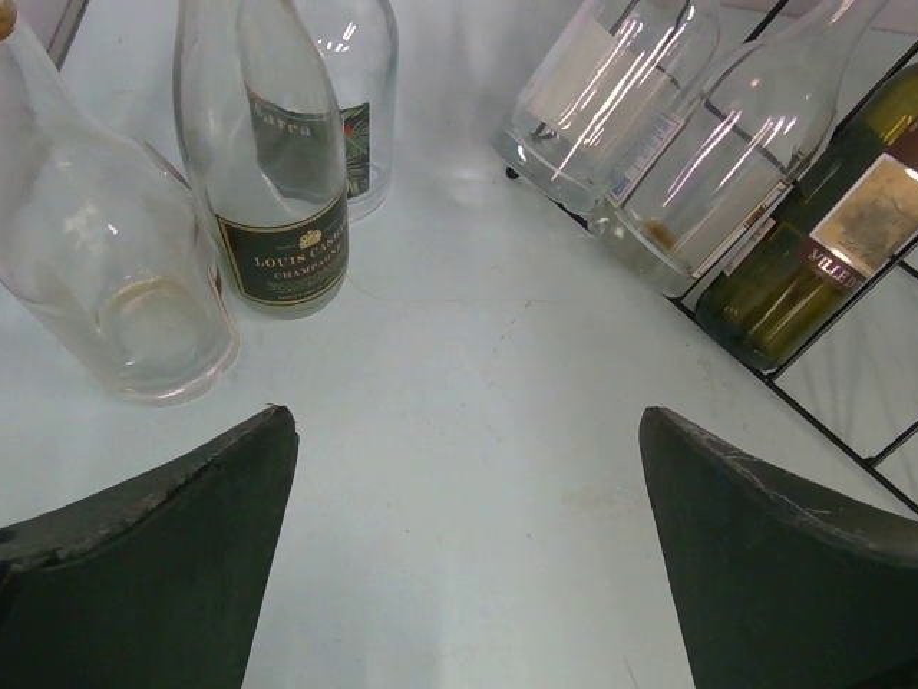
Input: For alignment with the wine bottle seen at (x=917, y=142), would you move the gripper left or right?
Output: Right
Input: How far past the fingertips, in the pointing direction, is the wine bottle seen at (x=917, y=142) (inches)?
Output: 9.1 inches
